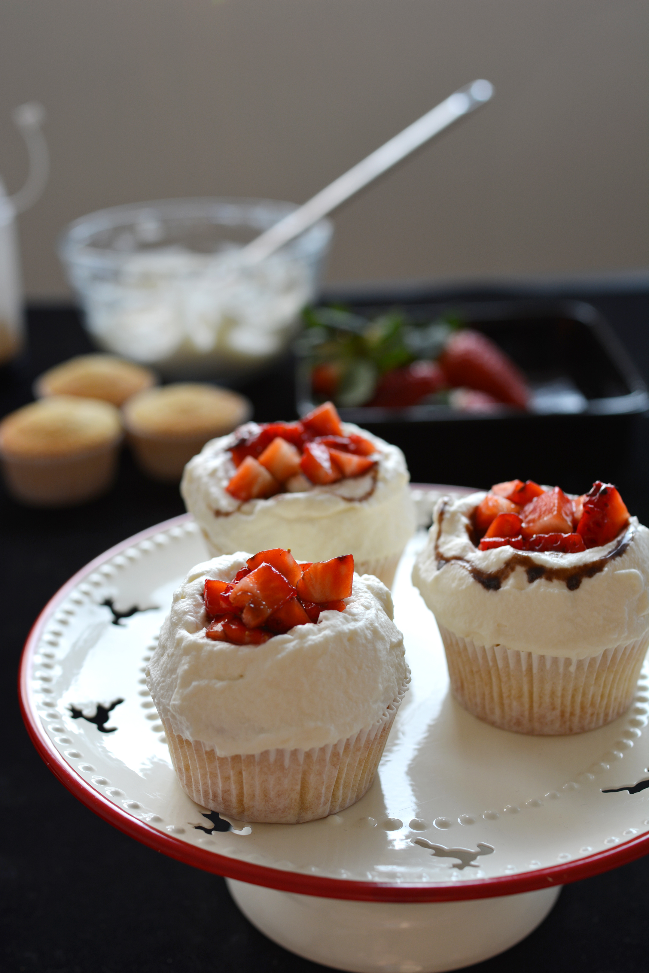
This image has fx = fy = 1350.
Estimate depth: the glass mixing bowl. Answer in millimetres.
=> Looks like 678 millimetres.
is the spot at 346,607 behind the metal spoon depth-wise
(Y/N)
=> N
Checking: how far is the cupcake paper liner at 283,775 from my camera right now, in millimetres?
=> It's 409 millimetres away.
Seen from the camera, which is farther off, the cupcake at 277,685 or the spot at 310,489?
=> I'd go with the spot at 310,489.
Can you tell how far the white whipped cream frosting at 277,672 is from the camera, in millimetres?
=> Estimated at 407 millimetres.
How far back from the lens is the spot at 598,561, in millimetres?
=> 435 millimetres.
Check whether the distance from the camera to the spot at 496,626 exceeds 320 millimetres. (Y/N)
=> Y
